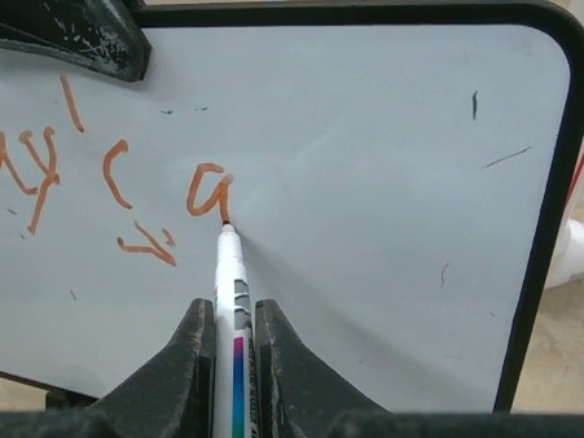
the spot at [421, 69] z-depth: 15.0 cm
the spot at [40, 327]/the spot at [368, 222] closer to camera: the spot at [368, 222]
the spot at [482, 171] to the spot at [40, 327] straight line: 22.4 cm
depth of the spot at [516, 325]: 18.7 cm
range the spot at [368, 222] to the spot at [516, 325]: 5.9 cm
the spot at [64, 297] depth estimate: 25.4 cm
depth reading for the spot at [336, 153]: 17.1 cm
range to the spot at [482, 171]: 16.1 cm
